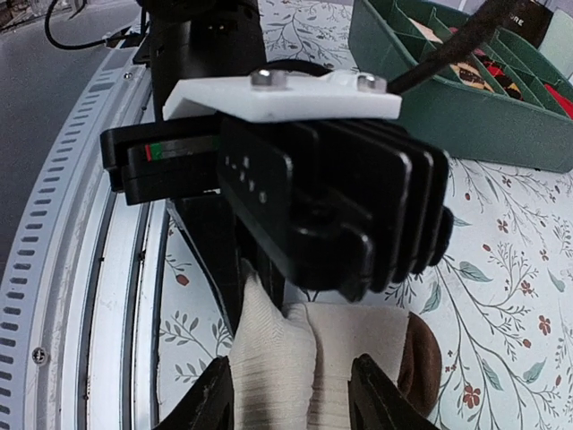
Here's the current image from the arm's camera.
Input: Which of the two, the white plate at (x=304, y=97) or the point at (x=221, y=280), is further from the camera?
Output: The point at (x=221, y=280) is further.
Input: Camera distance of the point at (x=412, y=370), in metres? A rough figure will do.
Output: The depth is 0.14 metres.
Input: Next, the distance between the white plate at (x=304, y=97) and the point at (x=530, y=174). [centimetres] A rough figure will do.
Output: I get 34 centimetres.
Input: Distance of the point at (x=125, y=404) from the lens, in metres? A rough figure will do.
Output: It's 0.13 metres away.
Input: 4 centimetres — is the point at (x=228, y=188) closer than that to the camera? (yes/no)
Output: no
